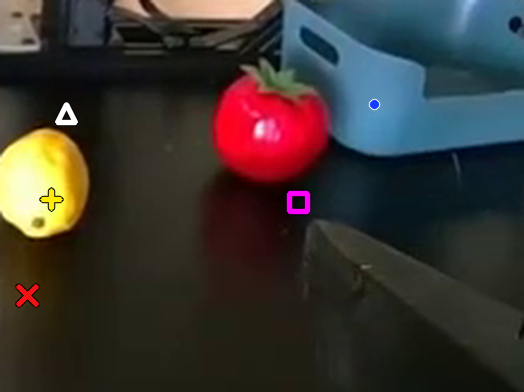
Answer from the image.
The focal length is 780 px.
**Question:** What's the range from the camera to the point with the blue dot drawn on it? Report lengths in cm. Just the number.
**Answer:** 51.4

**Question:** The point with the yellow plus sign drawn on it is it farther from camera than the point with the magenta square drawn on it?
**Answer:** no

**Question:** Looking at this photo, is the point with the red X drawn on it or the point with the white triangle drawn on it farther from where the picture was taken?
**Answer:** point with the white triangle drawn on it

